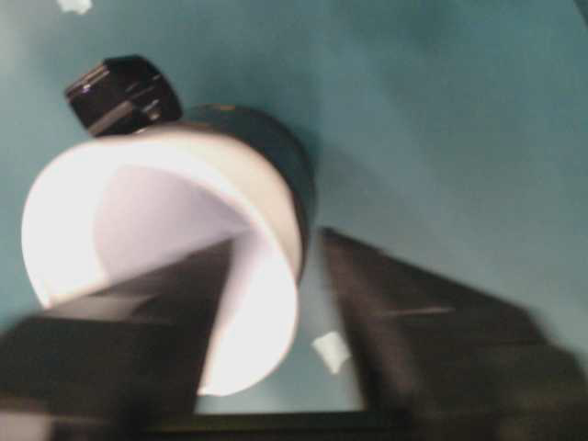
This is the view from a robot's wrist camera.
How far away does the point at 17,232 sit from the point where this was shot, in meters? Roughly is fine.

The point at 17,232 has a depth from the camera of 0.26 meters.

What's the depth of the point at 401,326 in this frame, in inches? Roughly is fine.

Measured from the camera, the point at 401,326 is 4 inches away.

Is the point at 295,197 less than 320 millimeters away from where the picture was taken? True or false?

True

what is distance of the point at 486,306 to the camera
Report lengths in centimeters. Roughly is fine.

Seen from the camera, the point at 486,306 lies at a depth of 9 centimeters.

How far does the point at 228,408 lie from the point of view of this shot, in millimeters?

The distance from the camera to the point at 228,408 is 283 millimeters.

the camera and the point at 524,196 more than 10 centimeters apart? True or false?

True

